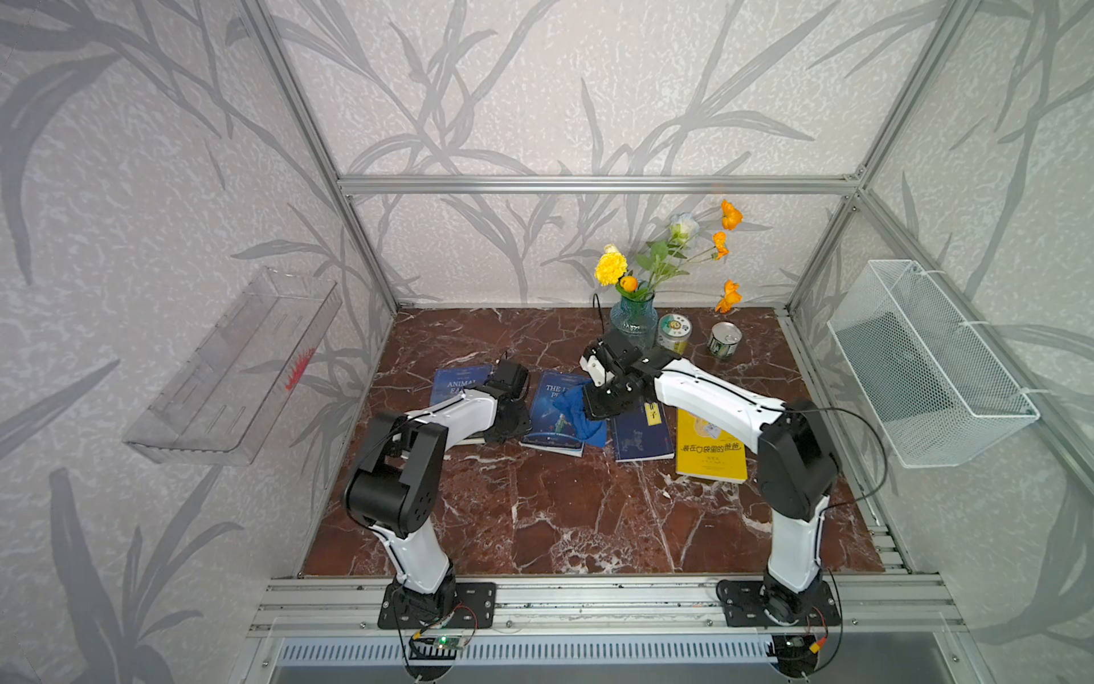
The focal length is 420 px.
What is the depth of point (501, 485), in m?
0.898
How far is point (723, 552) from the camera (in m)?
0.812
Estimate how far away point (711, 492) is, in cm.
88.8
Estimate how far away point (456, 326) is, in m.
1.193
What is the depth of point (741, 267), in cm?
118.2
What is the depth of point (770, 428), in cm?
50.2
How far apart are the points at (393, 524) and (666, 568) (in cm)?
54.4
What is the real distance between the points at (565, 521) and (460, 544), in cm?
20.9
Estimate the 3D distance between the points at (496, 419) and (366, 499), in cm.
24.6
